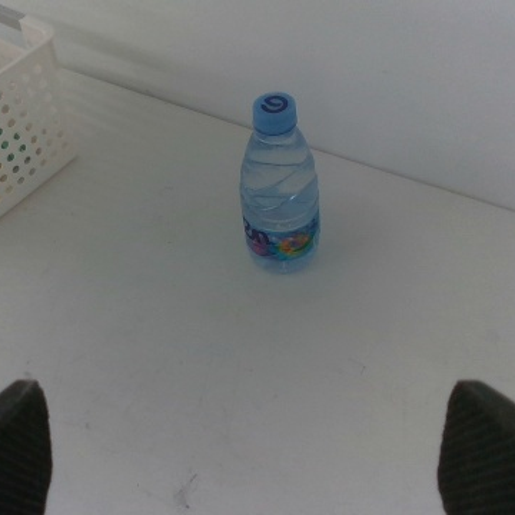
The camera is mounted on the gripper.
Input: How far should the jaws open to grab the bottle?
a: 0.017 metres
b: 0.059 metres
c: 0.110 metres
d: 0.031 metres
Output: b: 0.059 metres
